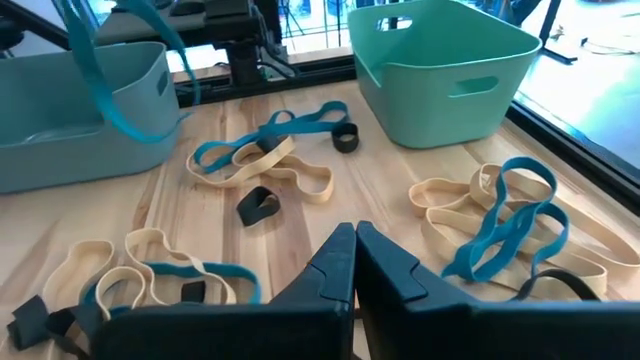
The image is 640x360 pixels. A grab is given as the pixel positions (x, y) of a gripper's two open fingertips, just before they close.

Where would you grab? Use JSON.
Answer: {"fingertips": [[226, 223], [286, 191]]}

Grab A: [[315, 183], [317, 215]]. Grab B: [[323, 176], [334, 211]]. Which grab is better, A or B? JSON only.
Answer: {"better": "A", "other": "blocked"}

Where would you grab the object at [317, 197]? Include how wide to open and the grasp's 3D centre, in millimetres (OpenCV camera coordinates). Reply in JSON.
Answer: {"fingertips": [[318, 210], [322, 180]], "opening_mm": 50, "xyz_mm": [-7, 16, 368]}

